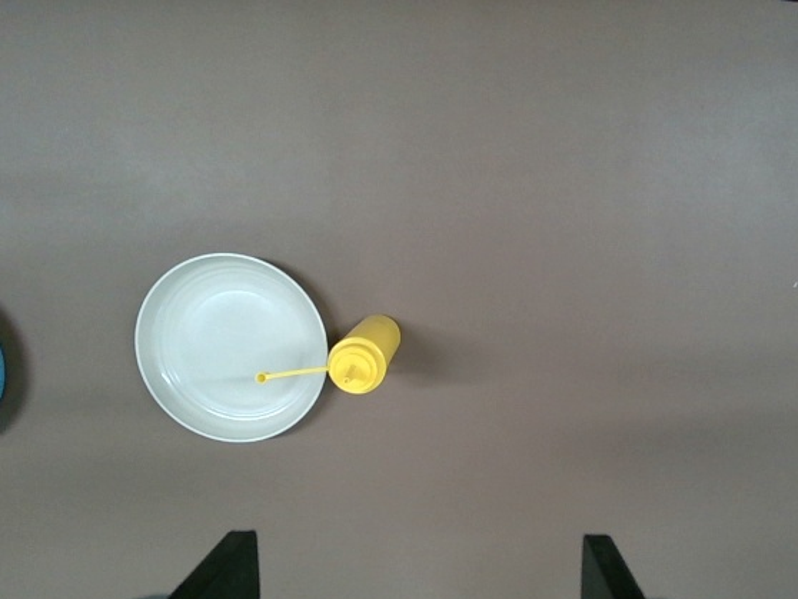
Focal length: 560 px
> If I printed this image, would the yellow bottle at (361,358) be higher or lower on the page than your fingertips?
Higher.
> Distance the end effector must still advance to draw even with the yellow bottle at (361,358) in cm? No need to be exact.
28 cm.
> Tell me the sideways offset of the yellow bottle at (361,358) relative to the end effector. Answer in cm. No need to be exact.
7 cm left.
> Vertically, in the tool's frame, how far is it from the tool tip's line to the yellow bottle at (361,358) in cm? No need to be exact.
2 cm up.
